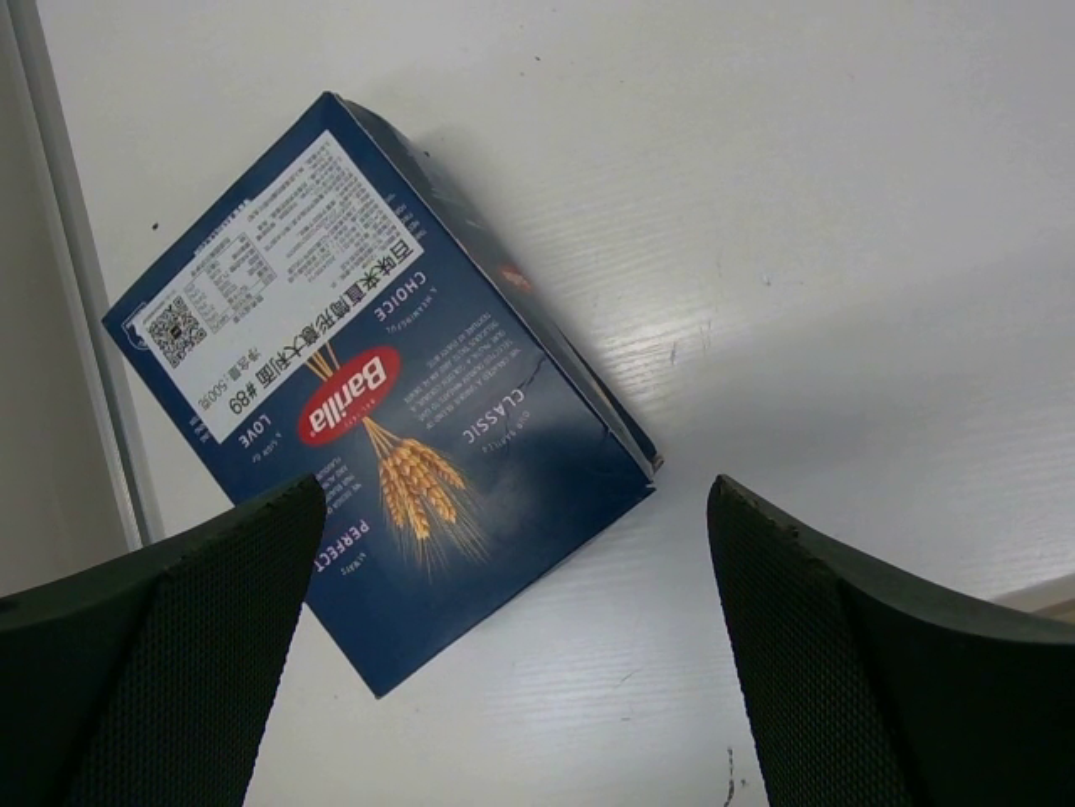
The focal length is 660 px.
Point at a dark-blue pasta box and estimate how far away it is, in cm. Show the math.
Position in the image: (388, 422)
Edges: (231, 188), (527, 587)
Apparent size = √((527 − 231)² + (587 − 188)²) = 497 px
Physical size ≈ 19.2 cm
Distance from the camera = focal length × physical size ÷ apparent size = 660 × 19.2 ÷ 497 = 25.5 cm
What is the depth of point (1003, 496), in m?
0.268
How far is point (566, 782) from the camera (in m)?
0.316
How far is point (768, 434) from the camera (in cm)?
28.7
